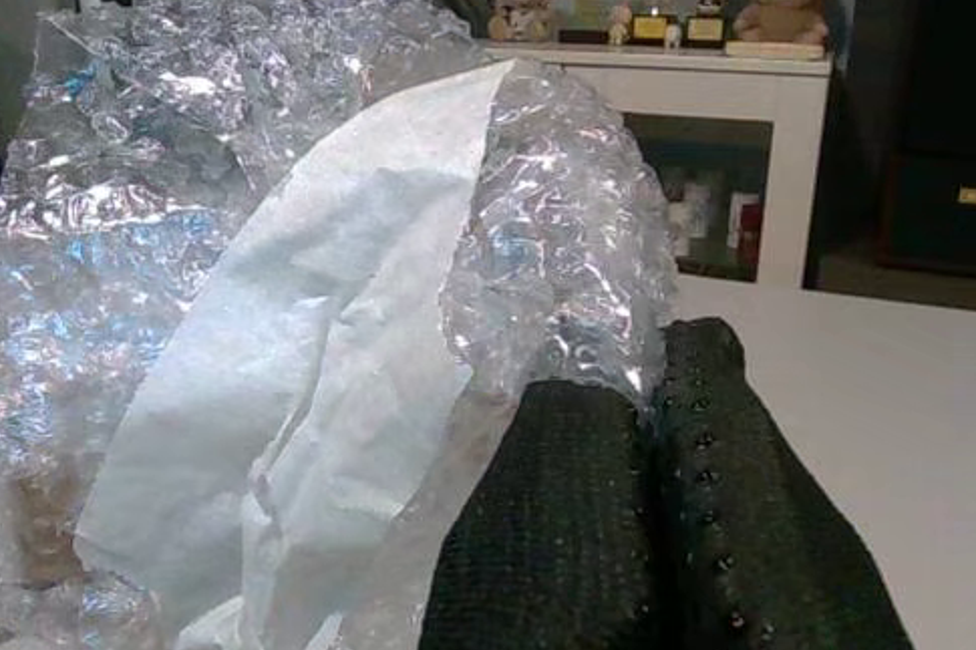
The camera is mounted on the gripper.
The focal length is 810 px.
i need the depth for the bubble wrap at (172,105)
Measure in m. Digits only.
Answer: 0.134
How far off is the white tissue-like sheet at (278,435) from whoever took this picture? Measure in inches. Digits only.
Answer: 4.5
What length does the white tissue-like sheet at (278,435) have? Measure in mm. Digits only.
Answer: 105
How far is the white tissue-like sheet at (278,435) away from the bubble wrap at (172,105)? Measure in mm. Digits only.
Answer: 60
